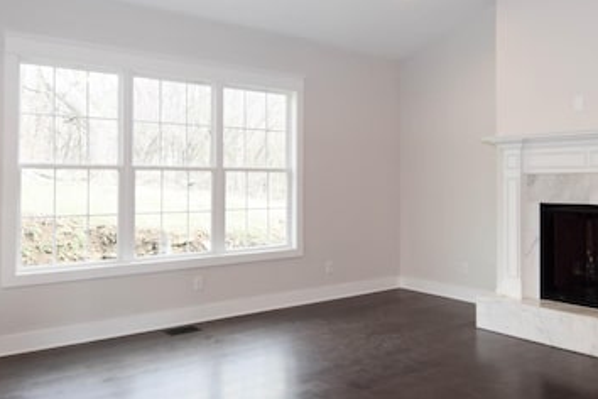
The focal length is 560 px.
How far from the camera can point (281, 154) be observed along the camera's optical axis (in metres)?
6.34

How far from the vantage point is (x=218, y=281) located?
5794mm

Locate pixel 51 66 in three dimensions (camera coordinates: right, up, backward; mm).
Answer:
(-2087, 1133, -4889)

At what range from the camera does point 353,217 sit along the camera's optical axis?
684cm

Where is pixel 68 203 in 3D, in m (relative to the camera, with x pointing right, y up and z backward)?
(-1.98, -0.03, -5.00)

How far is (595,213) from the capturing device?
4.58m

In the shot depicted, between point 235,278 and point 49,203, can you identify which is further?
point 235,278

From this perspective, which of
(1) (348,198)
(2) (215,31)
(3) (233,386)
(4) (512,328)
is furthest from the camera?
(1) (348,198)

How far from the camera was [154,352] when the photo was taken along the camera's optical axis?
4.66 metres

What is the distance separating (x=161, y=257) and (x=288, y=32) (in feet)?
9.05

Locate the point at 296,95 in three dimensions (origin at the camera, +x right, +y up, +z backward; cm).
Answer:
(-2, 119, -632)

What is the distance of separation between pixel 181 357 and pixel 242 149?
2.36 metres

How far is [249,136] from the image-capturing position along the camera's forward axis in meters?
6.08

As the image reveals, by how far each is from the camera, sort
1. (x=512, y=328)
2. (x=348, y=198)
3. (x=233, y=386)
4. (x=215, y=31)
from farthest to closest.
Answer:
(x=348, y=198), (x=215, y=31), (x=512, y=328), (x=233, y=386)

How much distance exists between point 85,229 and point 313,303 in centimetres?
259

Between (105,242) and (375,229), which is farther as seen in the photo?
(375,229)

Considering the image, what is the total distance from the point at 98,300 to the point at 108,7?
8.52 ft

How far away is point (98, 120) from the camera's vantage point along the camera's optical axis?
514 centimetres

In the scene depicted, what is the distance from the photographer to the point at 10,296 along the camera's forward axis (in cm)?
469

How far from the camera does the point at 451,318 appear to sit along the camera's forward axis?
556 centimetres

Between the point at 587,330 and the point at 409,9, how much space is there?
11.9 feet

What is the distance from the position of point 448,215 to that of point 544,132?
2.07 m
